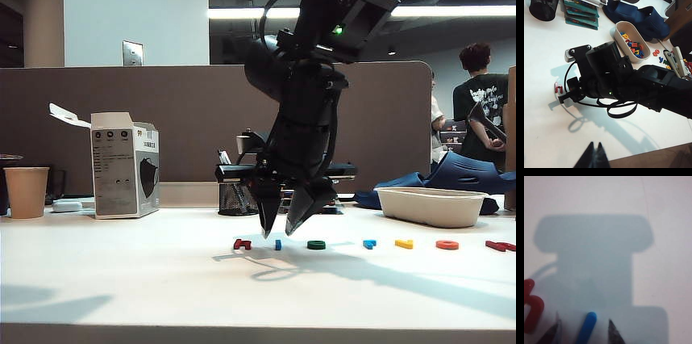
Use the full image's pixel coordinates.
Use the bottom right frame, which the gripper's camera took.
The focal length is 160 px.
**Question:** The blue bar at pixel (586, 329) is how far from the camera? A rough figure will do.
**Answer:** It's 11cm away.

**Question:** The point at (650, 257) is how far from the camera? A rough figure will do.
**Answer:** It's 11cm away.

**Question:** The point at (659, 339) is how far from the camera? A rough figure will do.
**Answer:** It's 11cm away.

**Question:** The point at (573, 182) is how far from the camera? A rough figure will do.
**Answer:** It's 11cm away.

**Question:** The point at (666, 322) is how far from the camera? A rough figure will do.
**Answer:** It's 11cm away.

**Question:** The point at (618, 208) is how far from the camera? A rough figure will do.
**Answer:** It's 11cm away.

